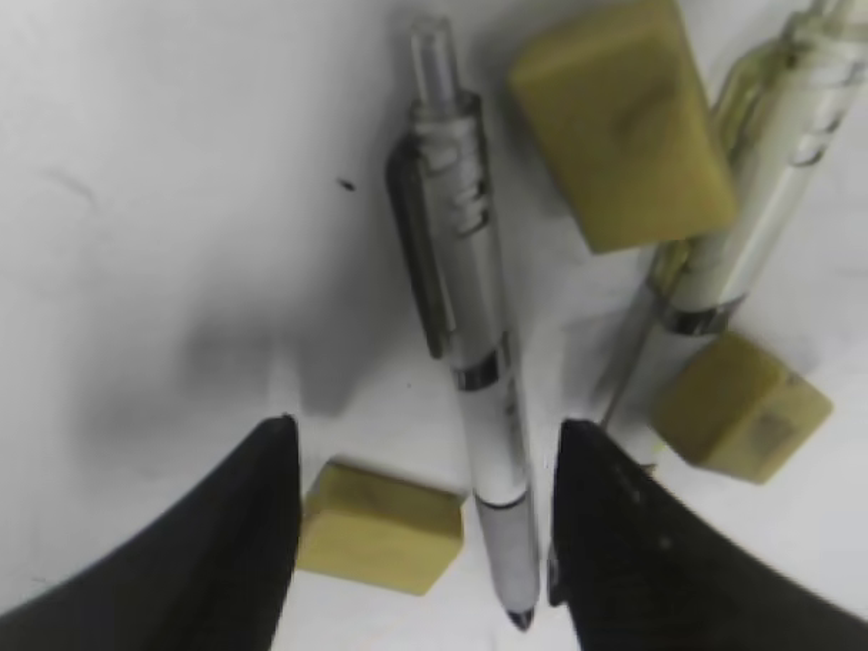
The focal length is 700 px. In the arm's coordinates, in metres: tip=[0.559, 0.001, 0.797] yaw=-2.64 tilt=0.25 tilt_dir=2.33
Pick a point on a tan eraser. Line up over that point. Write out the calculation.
Tan eraser: at (379, 526)
Where the gripper would land: (418, 389)
Error right in the picture ≈ -0.008 m
Error up in the picture ≈ -0.029 m
Picture right, in the arm's axes = (cos(yaw), sin(yaw)) = (cos(-2.64), sin(-2.64)) = (-0.877, -0.481)
Picture up, in the arm's axes = (-sin(yaw), cos(yaw)) = (0.481, -0.877)
Move = error right · picture right + error up · picture up = -0.008 · (-0.877, -0.481) + (-0.029) · (0.481, -0.877) = (-0.007, 0.029) m
New position = tip + move = (0.559, 0.001) + (-0.007, 0.029) = (0.552, 0.030) m
Length of the move = √((-0.007)² + 0.029²) = 0.030 m
Lined up already (within 0.02 m)? 0.030 ≥ 0.02, so no
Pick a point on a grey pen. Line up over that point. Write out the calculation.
Grey pen: at (477, 351)
Where the gripper would land: (418, 389)
Error right in the picture ≈ 0.010 m
Error up in the picture ≈ 0.016 m
Picture right, in the arm's axes = (cos(yaw), sin(yaw)) = (cos(-2.64), sin(-2.64)) = (-0.877, -0.481)
Picture up, in the arm's axes = (-sin(yaw), cos(yaw)) = (0.481, -0.877)
Move = error right · picture right + error up · picture up = 0.010 · (-0.877, -0.481) + 0.016 · (0.481, -0.877) = (-0.001, -0.019) m
New position = tip + move = (0.559, 0.001) + (-0.001, -0.019) = (0.558, -0.018) m
Length of the move = √((-0.001)² + (-0.019)²) = 0.019 m
Lined up already (within 0.02 m)? 0.019 < 0.02, so yes
